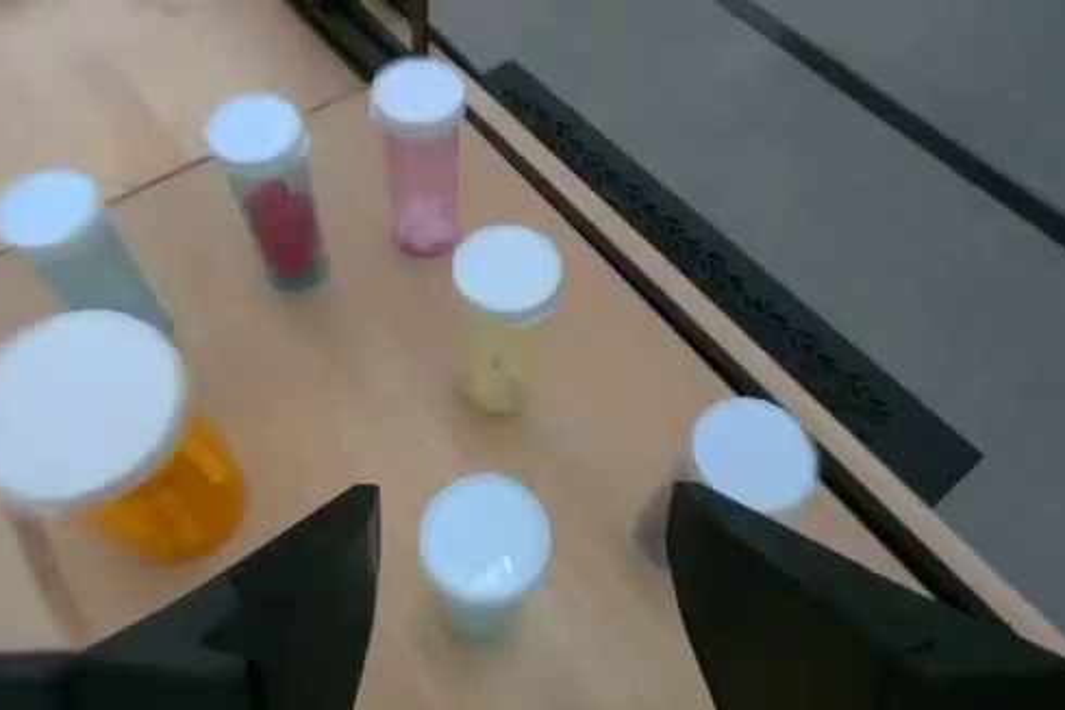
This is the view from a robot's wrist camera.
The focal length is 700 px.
Prompt: How long is the white-capped vial @ column 48, row 213, as best you can tell, in cm?
Response: Estimated 6.4cm.

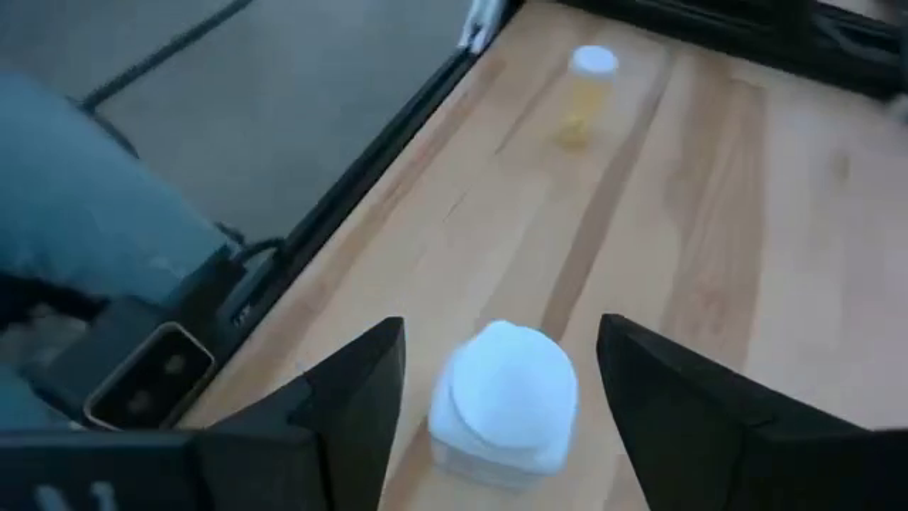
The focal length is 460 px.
Prompt: How long is the yellow bottle, as best you can tell, in cm?
Response: Estimated 6.7cm.

